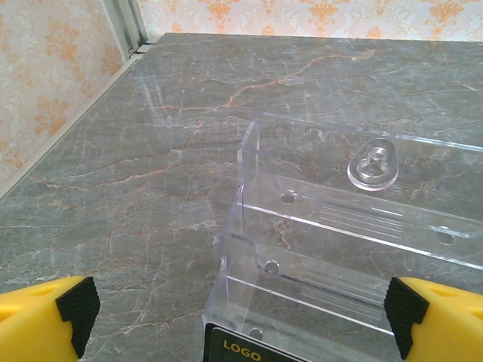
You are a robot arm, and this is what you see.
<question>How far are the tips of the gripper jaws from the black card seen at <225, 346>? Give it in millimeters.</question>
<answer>37</answer>
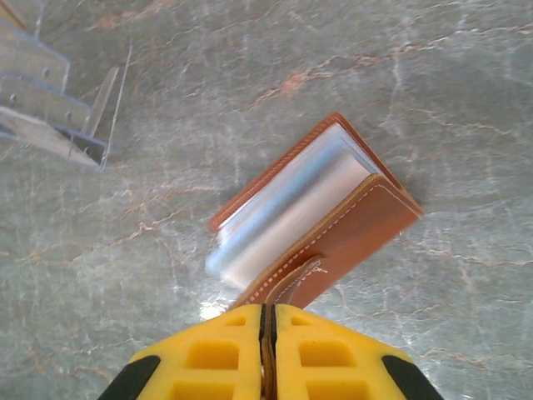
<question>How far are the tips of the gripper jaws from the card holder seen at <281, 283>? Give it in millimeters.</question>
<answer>32</answer>
